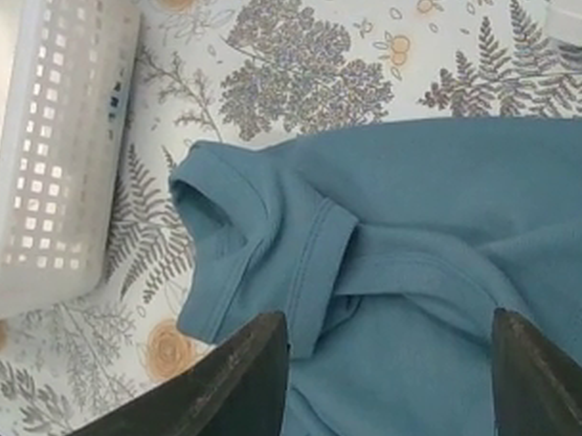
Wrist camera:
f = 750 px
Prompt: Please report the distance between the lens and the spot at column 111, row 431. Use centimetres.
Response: 8.8cm

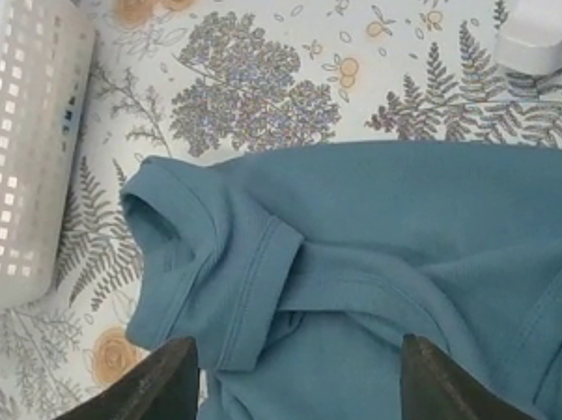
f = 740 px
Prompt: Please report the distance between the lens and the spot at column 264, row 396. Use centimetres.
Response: 35.8cm

